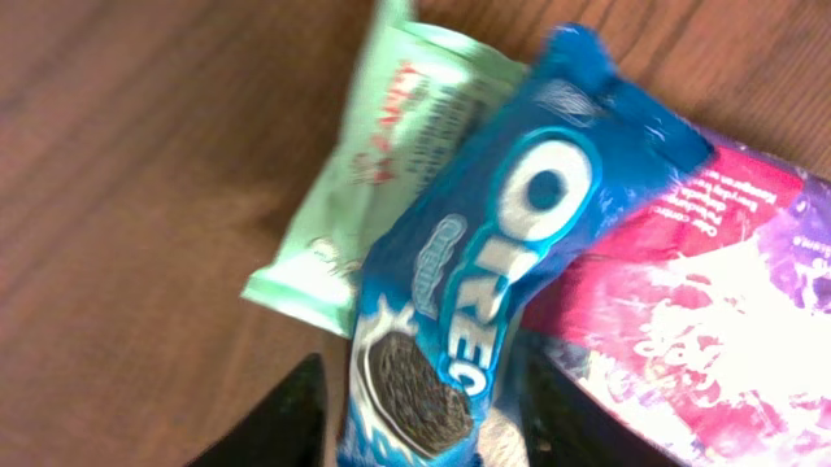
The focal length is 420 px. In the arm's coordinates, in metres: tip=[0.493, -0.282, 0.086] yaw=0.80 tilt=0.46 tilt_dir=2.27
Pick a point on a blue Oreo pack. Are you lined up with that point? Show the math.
Blue Oreo pack: at (584, 148)
Where the gripper would land: (405, 342)
Error right in the image ≈ 0.044 m
Error up in the image ≈ 0.057 m
Image right, in the arm's axes = (cos(yaw), sin(yaw)) = (cos(0.80), sin(0.80)) = (0.697, 0.717)
Image up, in the arm's axes = (-sin(yaw), cos(yaw)) = (-0.717, 0.697)
Move = error right × image right + error up × image up = 0.044 × (0.697, 0.717) + 0.057 × (-0.717, 0.697) = (-0.010, 0.071) m
Target = tip + move = (0.493, -0.282) + (-0.010, 0.071) = (0.483, -0.211) m
Length of the move = √((-0.010)² + 0.071²) = 0.072 m
Lined up (within 0.02 m)? 0.072 ≥ 0.02, so no
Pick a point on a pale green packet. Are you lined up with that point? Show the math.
Pale green packet: at (434, 78)
Where the gripper would land: (405, 342)
Error right in the image ≈ 0.010 m
Error up in the image ≈ 0.089 m
Image right, in the arm's axes = (cos(yaw), sin(yaw)) = (cos(0.80), sin(0.80)) = (0.697, 0.717)
Image up, in the arm's axes = (-sin(yaw), cos(yaw)) = (-0.717, 0.697)
Move = error right × image right + error up × image up = 0.010 × (0.697, 0.717) + 0.089 × (-0.717, 0.697) = (-0.057, 0.069) m
Target = tip + move = (0.493, -0.282) + (-0.057, 0.069) = (0.436, -0.213) m
Length of the move = √((-0.057)² + 0.069²) = 0.089 m
Lined up (within 0.02 m)? 0.089 ≥ 0.02, so no
